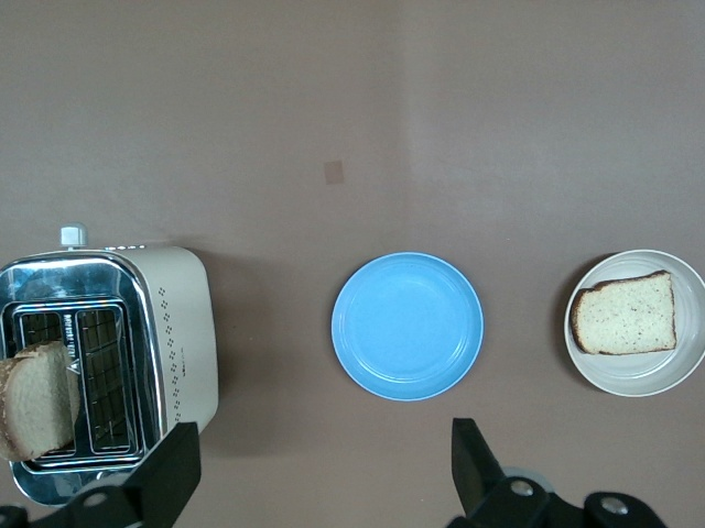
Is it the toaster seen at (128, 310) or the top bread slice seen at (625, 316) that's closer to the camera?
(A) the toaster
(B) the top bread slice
A

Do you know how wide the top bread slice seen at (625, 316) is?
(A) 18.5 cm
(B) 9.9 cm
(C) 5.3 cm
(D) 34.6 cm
B

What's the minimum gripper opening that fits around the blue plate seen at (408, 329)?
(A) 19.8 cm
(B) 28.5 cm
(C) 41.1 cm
A

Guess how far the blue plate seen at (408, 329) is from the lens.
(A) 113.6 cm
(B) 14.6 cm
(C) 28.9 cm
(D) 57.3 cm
D

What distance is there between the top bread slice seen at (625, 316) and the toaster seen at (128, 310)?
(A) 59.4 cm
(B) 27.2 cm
A

